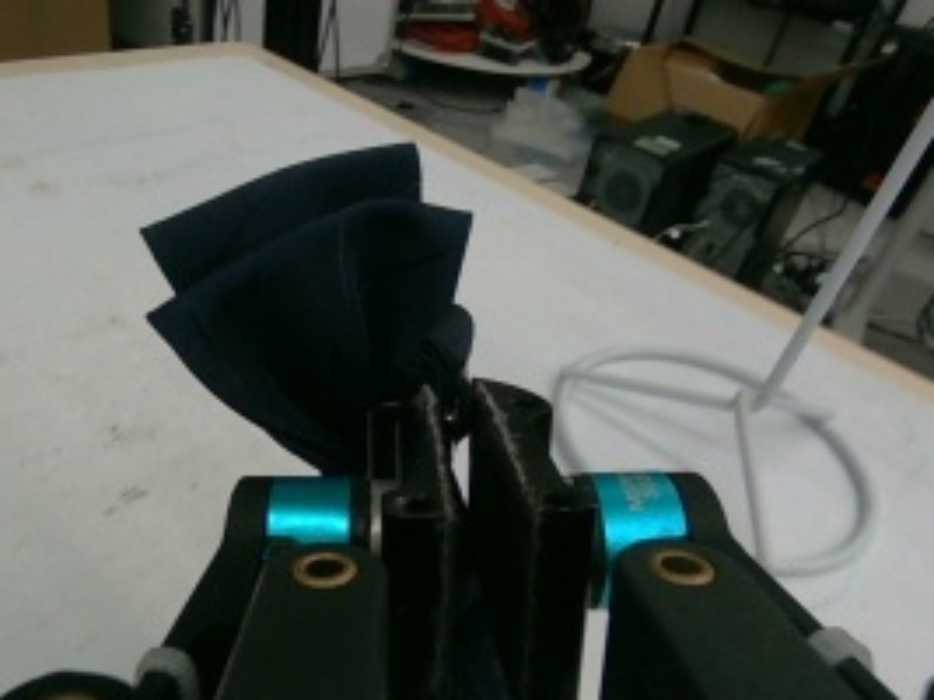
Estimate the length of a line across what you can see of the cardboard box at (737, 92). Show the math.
True span ≈ 61.5 cm
Edges: (615, 78), (817, 102)
Apparent span = √((817 − 615)² + (102 − 78)²) = 203 px
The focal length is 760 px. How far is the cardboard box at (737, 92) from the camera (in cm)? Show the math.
Depth = focal length × true span ÷ apparent span = 760 × 61.5 ÷ 203 = 230.2 cm
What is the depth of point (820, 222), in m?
2.250
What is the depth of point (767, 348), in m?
0.395
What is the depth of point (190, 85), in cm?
58.6
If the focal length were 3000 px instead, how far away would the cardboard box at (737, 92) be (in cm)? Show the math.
Depth = focal length × true span ÷ apparent span = 3000 × 61.5 ÷ 203 = 908.9 cm
